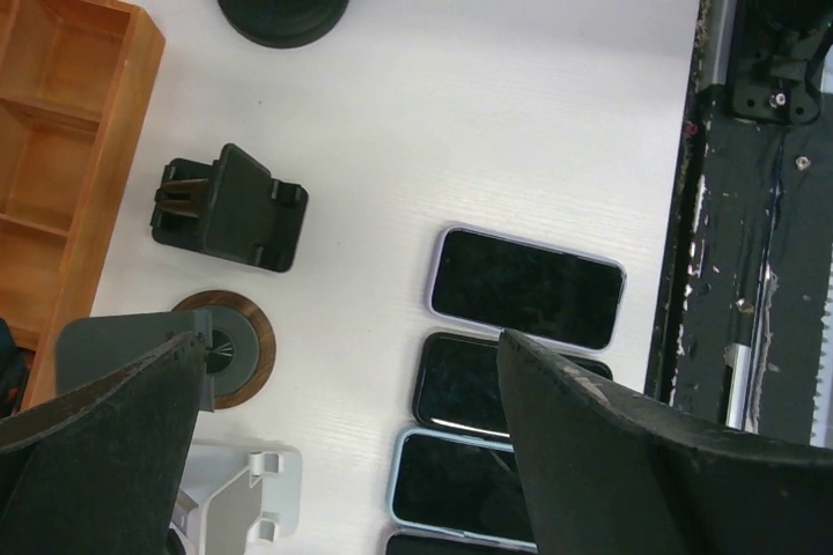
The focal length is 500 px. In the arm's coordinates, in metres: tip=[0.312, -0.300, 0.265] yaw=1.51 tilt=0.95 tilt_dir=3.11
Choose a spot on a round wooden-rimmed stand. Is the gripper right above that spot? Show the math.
Round wooden-rimmed stand: pixel (226, 347)
Spot straight below the gripper: (362, 324)
Offset right in the picture ≈ -0.104 m
Offset up in the picture ≈ -0.017 m
Picture right, in the arm's axes = (cos(yaw), sin(yaw)) = (cos(1.51), sin(1.51)) = (0.061, 0.998)
Picture up, in the arm's axes = (-sin(yaw), cos(yaw)) = (-0.998, 0.061)
Move = offset right · picture right + offset up · picture up = -0.104 · (0.061, 0.998) + (-0.017) · (-0.998, 0.061) = (0.011, -0.105) m
Target = tip + move = (0.312, -0.300) + (0.011, -0.105) = (0.323, -0.405) m
Length of the move = √(0.011² + (-0.105)²) = 0.106 m
Lined up (within 0.02 m)? 0.106 ≥ 0.02, so no
